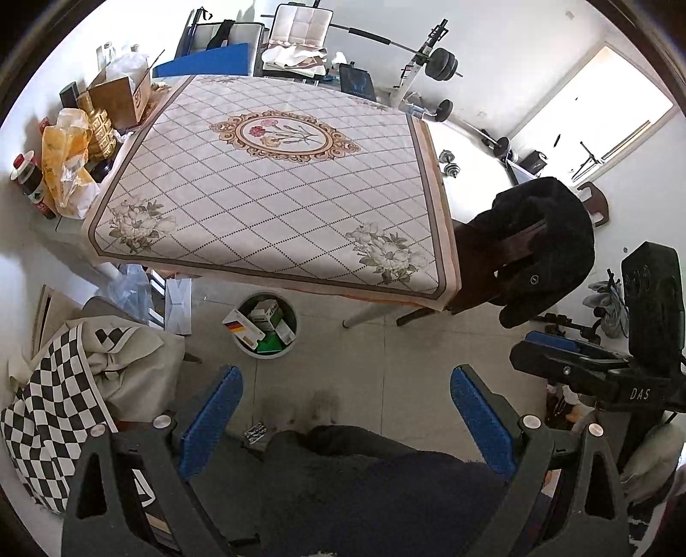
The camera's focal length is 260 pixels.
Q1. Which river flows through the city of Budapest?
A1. The Danube

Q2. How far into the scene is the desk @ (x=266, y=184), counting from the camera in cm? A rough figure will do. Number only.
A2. 51

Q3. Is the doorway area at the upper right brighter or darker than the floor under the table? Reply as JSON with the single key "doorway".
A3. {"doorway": "brighter"}

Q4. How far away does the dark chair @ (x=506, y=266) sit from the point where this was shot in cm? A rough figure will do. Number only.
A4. 106

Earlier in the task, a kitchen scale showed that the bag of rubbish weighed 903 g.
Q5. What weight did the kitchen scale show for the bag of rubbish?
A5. The scale showed 903 g.

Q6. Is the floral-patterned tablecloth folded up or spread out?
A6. The floral-patterned tablecloth is spread out over the table.

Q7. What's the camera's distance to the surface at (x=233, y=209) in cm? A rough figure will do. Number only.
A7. 47

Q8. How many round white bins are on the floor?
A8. There is one round white bin on the floor.

